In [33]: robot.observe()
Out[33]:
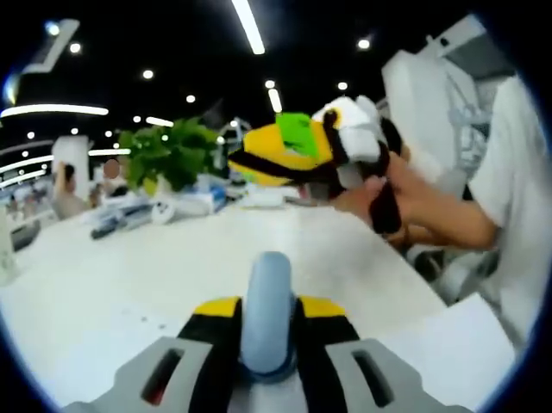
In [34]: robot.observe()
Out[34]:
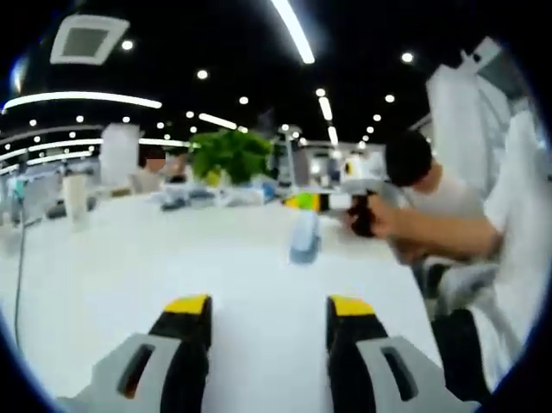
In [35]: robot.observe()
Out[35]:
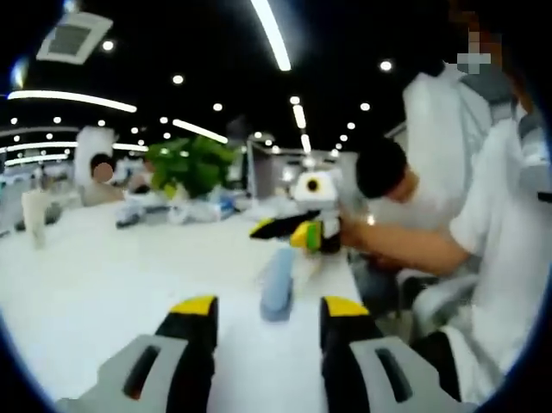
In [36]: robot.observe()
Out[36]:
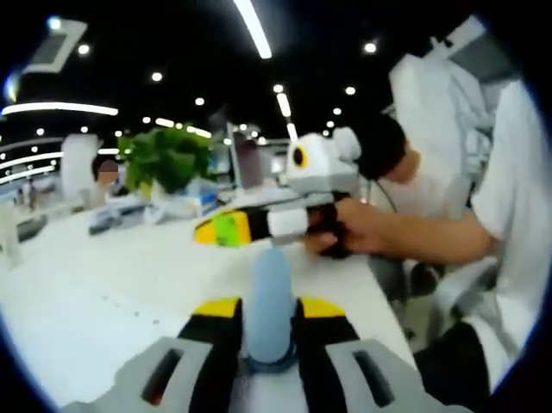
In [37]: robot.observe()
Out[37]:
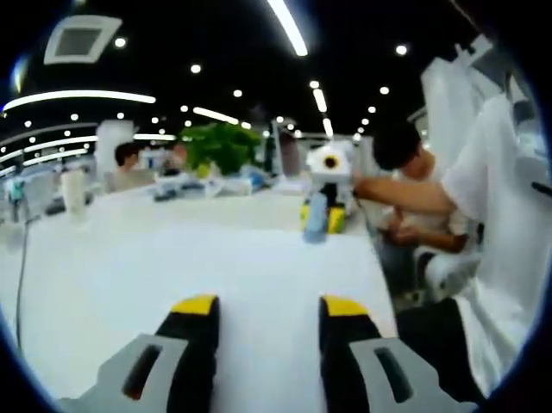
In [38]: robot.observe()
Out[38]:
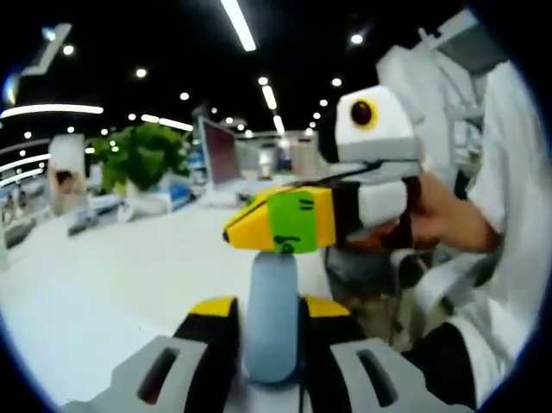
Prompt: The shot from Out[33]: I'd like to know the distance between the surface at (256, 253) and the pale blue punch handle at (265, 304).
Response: Just about 0.156 m.

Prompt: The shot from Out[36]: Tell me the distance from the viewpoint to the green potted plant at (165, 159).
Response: Maybe 0.384 m.

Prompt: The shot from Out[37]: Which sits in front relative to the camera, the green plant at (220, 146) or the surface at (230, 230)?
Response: I'd say the surface at (230, 230).

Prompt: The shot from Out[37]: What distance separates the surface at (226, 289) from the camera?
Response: About 0.141 m from the camera.

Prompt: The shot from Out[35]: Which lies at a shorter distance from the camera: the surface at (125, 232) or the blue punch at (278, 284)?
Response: The blue punch at (278, 284) is the nearer one.

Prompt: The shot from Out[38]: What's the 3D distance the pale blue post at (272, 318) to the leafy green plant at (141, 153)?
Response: That's roughly 0.475 m.

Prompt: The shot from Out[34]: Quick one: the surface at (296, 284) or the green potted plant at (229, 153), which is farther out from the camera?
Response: The green potted plant at (229, 153) is further.

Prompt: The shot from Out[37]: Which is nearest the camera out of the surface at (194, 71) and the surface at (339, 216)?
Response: The surface at (339, 216).

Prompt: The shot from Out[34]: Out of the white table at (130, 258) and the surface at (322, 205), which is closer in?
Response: Pretty sure it's the white table at (130, 258).

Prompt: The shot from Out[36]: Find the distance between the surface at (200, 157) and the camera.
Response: 0.496 m from the camera.

